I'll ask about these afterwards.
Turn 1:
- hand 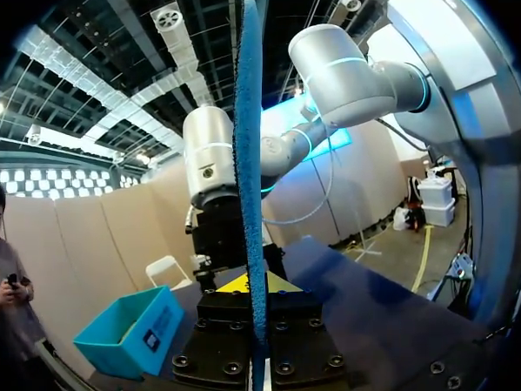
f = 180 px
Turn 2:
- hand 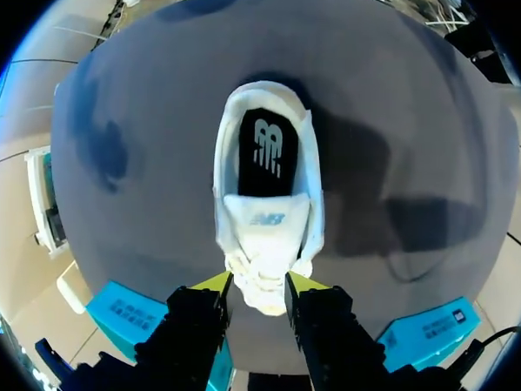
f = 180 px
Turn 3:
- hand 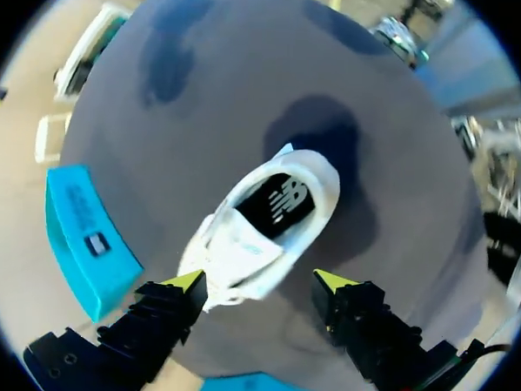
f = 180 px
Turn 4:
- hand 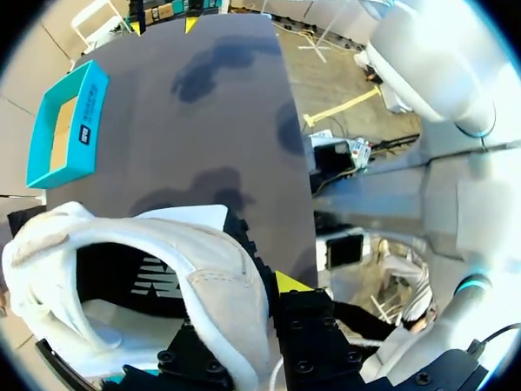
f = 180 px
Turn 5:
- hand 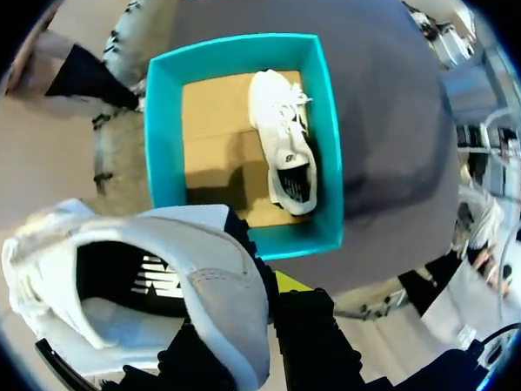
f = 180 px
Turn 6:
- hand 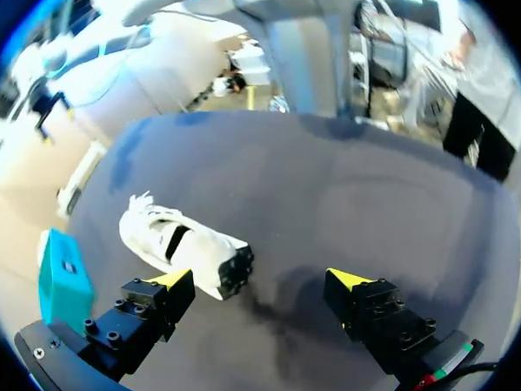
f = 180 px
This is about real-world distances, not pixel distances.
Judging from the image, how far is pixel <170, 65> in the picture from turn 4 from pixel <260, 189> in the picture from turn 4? The segment joining pixel <170, 65> in the picture from turn 4 and pixel <260, 189> in the picture from turn 4 has a length of 0.52 m.
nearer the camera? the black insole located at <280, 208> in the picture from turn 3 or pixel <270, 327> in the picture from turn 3 When the black insole located at <280, 208> in the picture from turn 3 and pixel <270, 327> in the picture from turn 3 are compared by distance to the camera, the closer is the black insole located at <280, 208> in the picture from turn 3.
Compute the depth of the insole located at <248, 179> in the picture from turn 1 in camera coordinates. The insole located at <248, 179> in the picture from turn 1 lies at roughly 0.06 m from the camera.
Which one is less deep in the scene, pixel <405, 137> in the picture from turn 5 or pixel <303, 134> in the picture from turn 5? Between pixel <405, 137> in the picture from turn 5 and pixel <303, 134> in the picture from turn 5, the one more in the foreground is pixel <303, 134> in the picture from turn 5.
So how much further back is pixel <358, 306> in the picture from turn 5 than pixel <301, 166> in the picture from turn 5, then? Taking pixel <301, 166> in the picture from turn 5 as the reference, pixel <358, 306> in the picture from turn 5 is farther away by 0.98 m.
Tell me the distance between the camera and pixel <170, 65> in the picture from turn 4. The range from the camera to pixel <170, 65> in the picture from turn 4 is 0.45 m.
